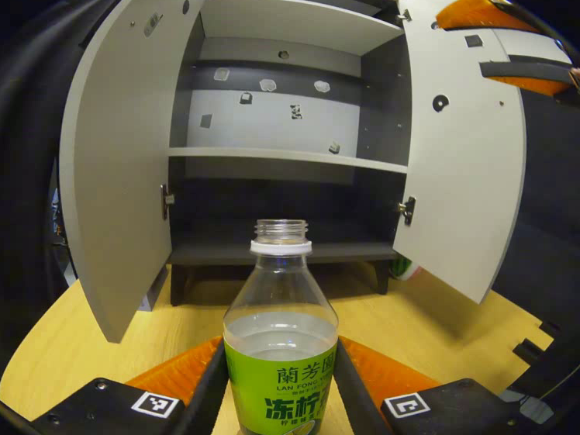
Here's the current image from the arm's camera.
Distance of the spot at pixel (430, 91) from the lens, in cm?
roughly 36.0 cm
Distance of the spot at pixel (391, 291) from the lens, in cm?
roughly 51.7 cm
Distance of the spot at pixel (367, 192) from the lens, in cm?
roughly 61.2 cm
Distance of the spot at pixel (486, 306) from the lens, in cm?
roughly 43.1 cm
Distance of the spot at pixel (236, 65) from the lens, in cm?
roughly 55.4 cm
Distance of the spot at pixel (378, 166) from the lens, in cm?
roughly 43.8 cm
